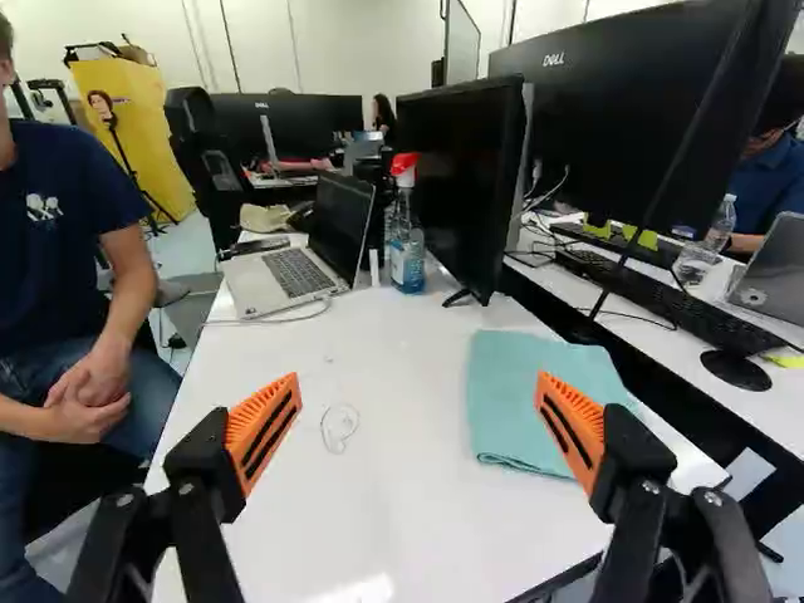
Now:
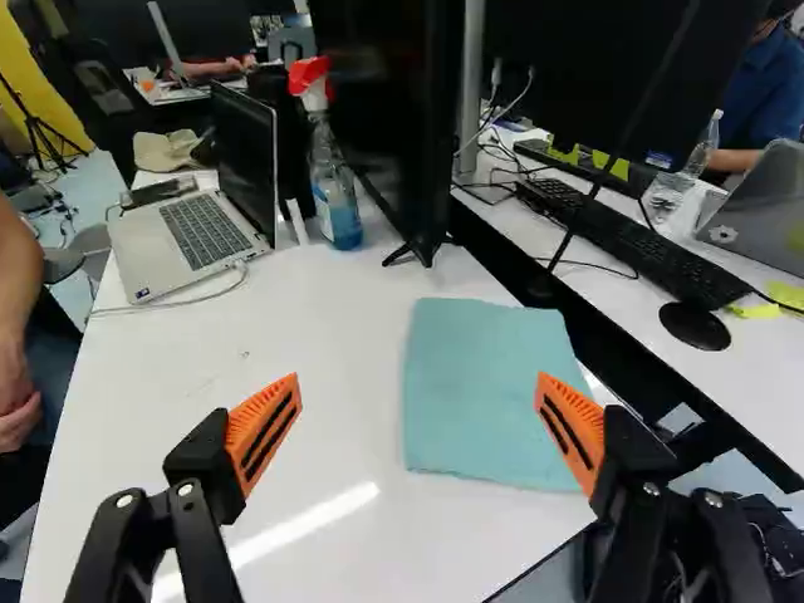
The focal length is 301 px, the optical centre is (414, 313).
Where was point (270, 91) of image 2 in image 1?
[368, 175]
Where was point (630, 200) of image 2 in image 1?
[661, 270]
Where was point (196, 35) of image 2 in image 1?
[290, 141]
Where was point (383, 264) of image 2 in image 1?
[443, 305]
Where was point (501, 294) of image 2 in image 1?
[549, 334]
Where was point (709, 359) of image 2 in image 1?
[752, 397]
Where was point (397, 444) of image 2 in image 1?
[464, 439]
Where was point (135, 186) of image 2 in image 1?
[240, 241]
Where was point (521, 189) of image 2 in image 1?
[560, 256]
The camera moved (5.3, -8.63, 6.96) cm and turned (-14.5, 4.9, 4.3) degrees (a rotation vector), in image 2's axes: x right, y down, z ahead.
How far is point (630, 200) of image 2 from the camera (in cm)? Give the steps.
In image 1: (661, 270)
Lens distortion: small
Corrected for the turn = (661, 270) rotated by (14.5, -4.9, -4.3) degrees = (631, 175)
Shift in y = 175 − 200 = -25 px
Pixels from centre = 175 − 313 = -138 px
Depth = (focal length × move down − pixels from centre × move ahead) / shift = (301 × (-8.63) − (-138) × 6.96) / (-25) = (-2597.63 − (-960.48)) / (-25) = -1637.15 / (-25) = 65.5 cm
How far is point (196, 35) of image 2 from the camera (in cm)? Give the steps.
In image 1: (290, 141)
Lens distortion: too large to triangulate
Estimated depth ≈ 124.5 cm
